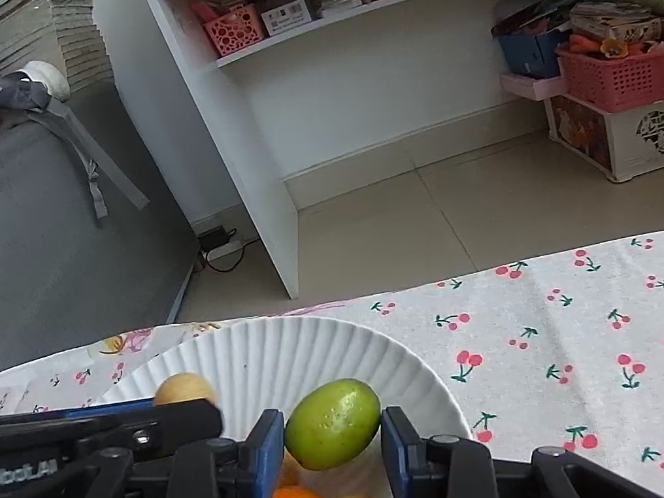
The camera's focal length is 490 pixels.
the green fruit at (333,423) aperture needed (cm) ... 3.1
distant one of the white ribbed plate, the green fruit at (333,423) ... white ribbed plate
